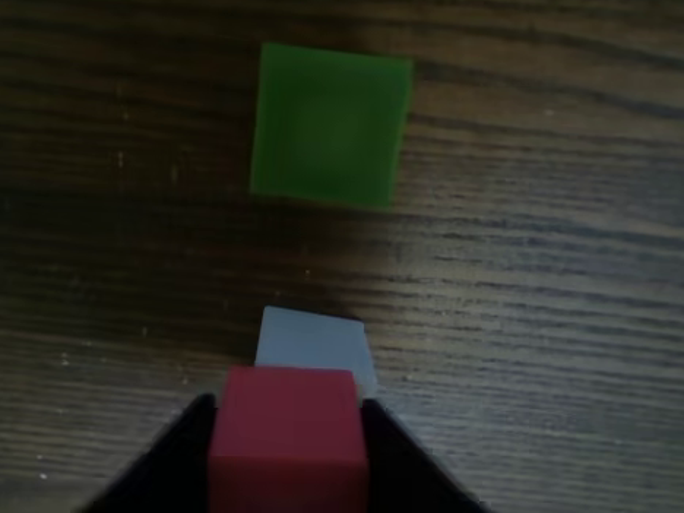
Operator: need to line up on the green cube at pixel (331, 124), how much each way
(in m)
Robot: The move is 0.007 m to the right and 0.058 m up.
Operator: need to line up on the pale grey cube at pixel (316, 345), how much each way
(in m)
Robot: The move is 0.007 m to the right and 0.005 m up.
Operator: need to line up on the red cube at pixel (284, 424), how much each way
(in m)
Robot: The move is 0.001 m to the right and 0.013 m up.
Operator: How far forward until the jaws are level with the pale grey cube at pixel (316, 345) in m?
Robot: Roughly 0.020 m.
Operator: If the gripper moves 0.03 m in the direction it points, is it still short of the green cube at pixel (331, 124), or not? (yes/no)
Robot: no
